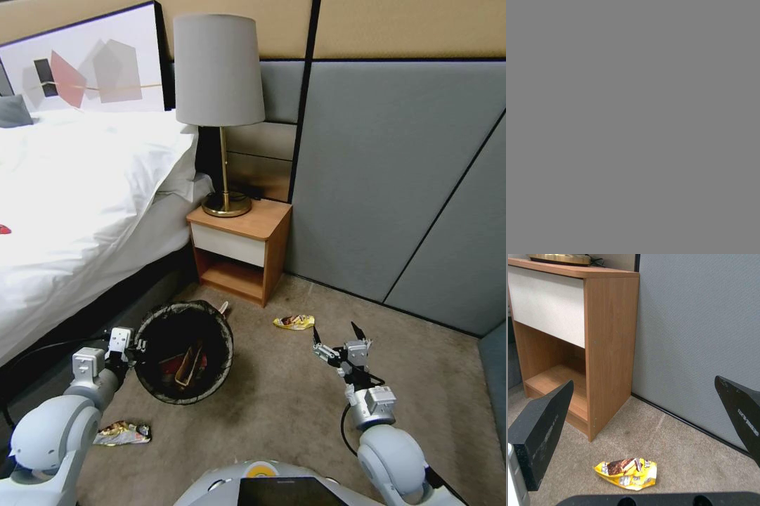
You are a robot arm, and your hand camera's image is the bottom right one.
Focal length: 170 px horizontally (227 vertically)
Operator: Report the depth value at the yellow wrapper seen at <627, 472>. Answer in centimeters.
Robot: 50.7 centimeters
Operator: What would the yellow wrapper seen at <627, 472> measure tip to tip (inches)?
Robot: 7.0 inches
